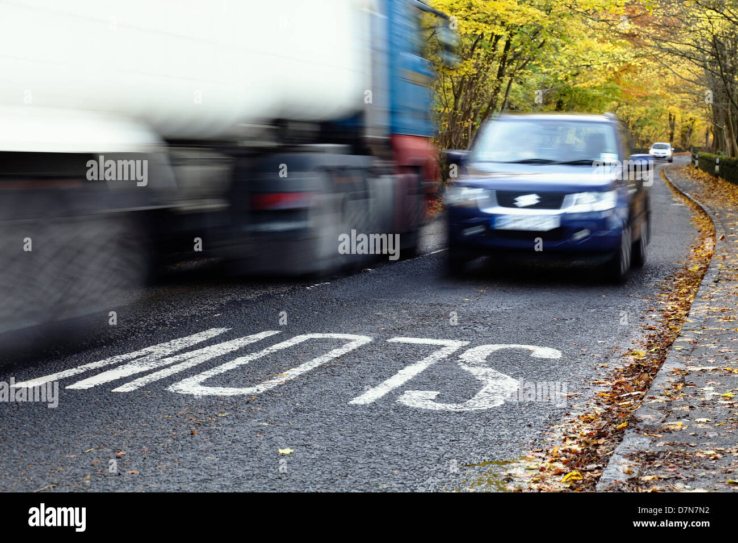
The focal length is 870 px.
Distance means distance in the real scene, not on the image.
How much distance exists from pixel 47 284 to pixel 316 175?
3928 mm

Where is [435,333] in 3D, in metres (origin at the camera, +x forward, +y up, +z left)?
(7.35, -0.52, -0.56)

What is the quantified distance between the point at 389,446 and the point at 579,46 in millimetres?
26786

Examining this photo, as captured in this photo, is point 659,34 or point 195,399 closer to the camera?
point 195,399

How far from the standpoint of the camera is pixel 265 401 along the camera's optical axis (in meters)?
5.28

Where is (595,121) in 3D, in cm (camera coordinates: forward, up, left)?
(1079, 186, -280)

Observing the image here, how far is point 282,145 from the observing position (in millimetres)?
9008

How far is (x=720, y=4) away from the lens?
901 inches

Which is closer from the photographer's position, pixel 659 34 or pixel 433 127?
pixel 433 127

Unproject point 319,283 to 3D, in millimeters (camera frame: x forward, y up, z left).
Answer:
(9883, -132, 563)

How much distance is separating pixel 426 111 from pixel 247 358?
7.51m

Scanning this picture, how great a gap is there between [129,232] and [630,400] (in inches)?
149

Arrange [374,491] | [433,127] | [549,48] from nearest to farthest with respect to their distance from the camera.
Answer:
[374,491]
[433,127]
[549,48]

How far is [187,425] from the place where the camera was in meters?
4.81

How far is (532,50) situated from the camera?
29578mm

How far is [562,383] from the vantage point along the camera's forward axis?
5758mm

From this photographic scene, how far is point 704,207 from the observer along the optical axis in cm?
2248

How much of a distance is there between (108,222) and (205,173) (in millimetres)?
1676

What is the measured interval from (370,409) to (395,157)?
7.06m

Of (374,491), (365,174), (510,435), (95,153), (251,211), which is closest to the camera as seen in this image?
(374,491)

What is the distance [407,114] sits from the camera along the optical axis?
483 inches

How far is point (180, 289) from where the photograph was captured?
933 cm

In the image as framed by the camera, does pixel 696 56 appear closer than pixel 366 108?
No
